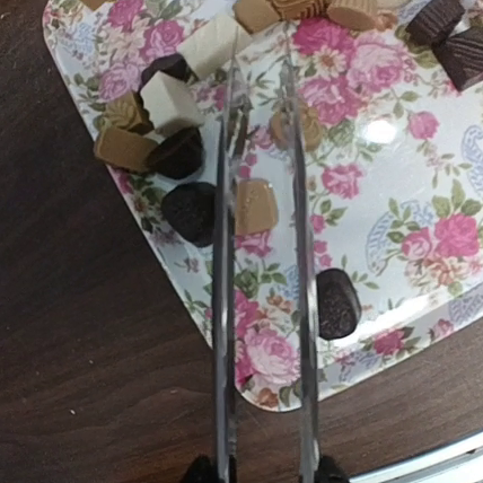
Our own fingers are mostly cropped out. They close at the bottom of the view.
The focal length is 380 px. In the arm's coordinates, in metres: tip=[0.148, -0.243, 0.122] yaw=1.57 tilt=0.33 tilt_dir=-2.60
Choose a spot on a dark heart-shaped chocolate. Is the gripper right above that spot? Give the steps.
Dark heart-shaped chocolate: pixel (339, 305)
Where the gripper would land: (300, 347)
Error right in the picture ≈ 0.019 m
Error up in the picture ≈ 0.027 m
Picture right, in the arm's axes = (cos(yaw), sin(yaw)) = (cos(1.57), sin(1.57)) = (0.001, 1.000)
Picture up, in the arm's axes = (-sin(yaw), cos(yaw)) = (-1.000, 0.001)
Move = error right × picture right + error up × picture up = 0.019 × (0.001, 1.000) + 0.027 × (-1.000, 0.001) = (-0.027, 0.019) m
Goal = tip + move = (0.148, -0.243) + (-0.027, 0.019) = (0.121, -0.224) m
Length of the move = √((-0.027)² + 0.019²) = 0.033 m
Lined up (within 0.02 m)? 0.033 ≥ 0.02, so no
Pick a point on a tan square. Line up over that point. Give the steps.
Tan square: pixel (256, 209)
Where the gripper would land: (300, 347)
Error right in the picture ≈ -0.021 m
Error up in the picture ≈ 0.071 m
Picture right, in the arm's axes = (cos(yaw), sin(yaw)) = (cos(1.57), sin(1.57)) = (0.001, 1.000)
Picture up, in the arm's axes = (-sin(yaw), cos(yaw)) = (-1.000, 0.001)
Move = error right × picture right + error up × picture up = -0.021 × (0.001, 1.000) + 0.071 × (-1.000, 0.001) = (-0.071, -0.021) m
Goal = tip + move = (0.148, -0.243) + (-0.071, -0.021) = (0.077, -0.264) m
Length of the move = √((-0.071)² + (-0.021)²) = 0.074 m
Lined up before moving (within 0.02 m)? 0.074 ≥ 0.02, so no
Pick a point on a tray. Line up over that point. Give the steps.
Tray: pixel (449, 196)
Where the gripper would land: (300, 347)
Error right in the picture ≈ 0.074 m
Error up in the picture ≈ 0.080 m
Picture right, in the arm's axes = (cos(yaw), sin(yaw)) = (cos(1.57), sin(1.57)) = (0.001, 1.000)
Picture up, in the arm's axes = (-sin(yaw), cos(yaw)) = (-1.000, 0.001)
Move = error right × picture right + error up × picture up = 0.074 × (0.001, 1.000) + 0.080 × (-1.000, 0.001) = (-0.080, 0.074) m
Goal = tip + move = (0.148, -0.243) + (-0.080, 0.074) = (0.068, -0.169) m
Length of the move = √((-0.080)² + 0.074²) = 0.109 m
Lined up before moving (within 0.02 m)? 0.109 ≥ 0.02, so no
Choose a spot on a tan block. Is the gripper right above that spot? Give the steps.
Tan block: pixel (123, 149)
Where the gripper would land: (300, 347)
Error right in the picture ≈ -0.087 m
Error up in the picture ≈ 0.103 m
Picture right, in the arm's axes = (cos(yaw), sin(yaw)) = (cos(1.57), sin(1.57)) = (0.001, 1.000)
Picture up, in the arm's axes = (-sin(yaw), cos(yaw)) = (-1.000, 0.001)
Move = error right × picture right + error up × picture up = -0.087 × (0.001, 1.000) + 0.103 × (-1.000, 0.001) = (-0.103, -0.087) m
Goal = tip + move = (0.148, -0.243) + (-0.103, -0.087) = (0.045, -0.330) m
Length of the move = √((-0.103)² + (-0.087)²) = 0.135 m
Lined up (within 0.02 m)? 0.135 ≥ 0.02, so no
